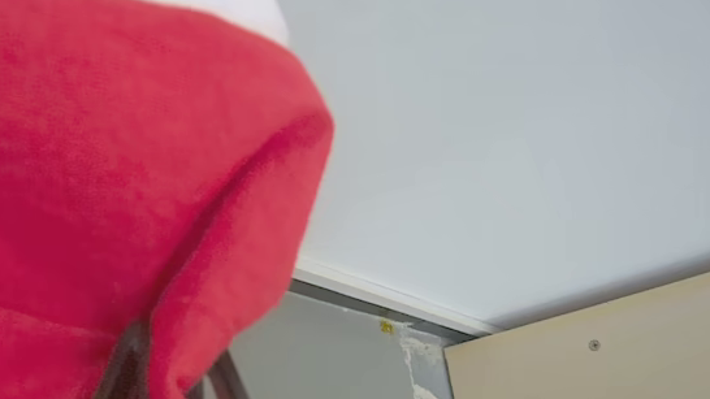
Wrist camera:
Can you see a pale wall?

yes

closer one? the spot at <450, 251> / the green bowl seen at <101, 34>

The camera can't see the green bowl from here.

